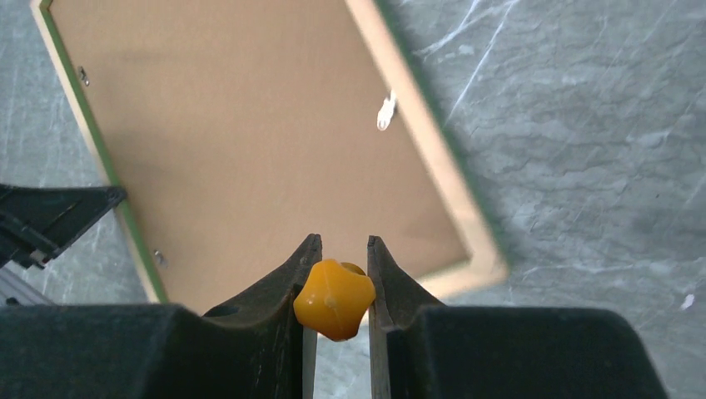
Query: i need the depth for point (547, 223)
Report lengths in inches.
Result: ~8.0in
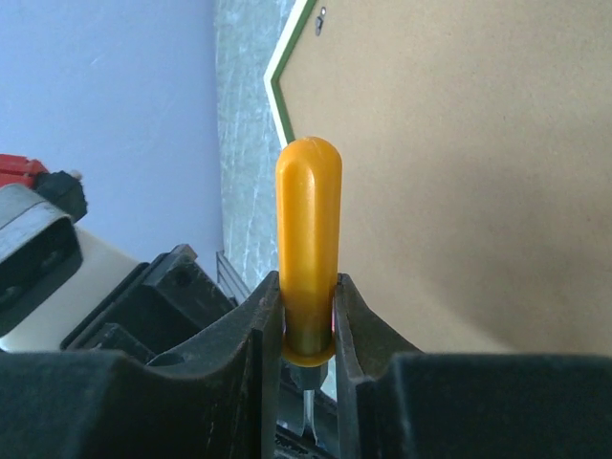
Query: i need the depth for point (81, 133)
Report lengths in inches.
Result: ~25.5in
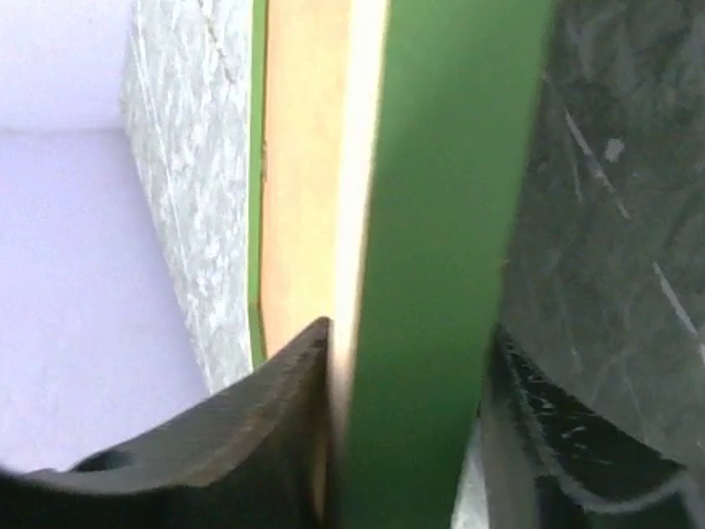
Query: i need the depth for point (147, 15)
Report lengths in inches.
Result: ~24.8in
